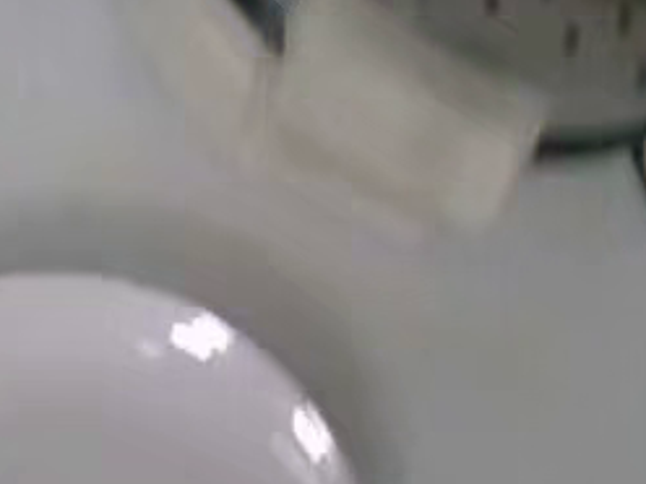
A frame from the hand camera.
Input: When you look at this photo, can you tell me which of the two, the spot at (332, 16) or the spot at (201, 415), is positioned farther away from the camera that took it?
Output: The spot at (201, 415) is further away.
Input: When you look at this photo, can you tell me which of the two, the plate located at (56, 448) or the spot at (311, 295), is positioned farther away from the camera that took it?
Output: The spot at (311, 295) is further away.
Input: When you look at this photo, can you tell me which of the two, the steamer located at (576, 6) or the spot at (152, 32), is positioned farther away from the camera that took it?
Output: The spot at (152, 32) is further away.
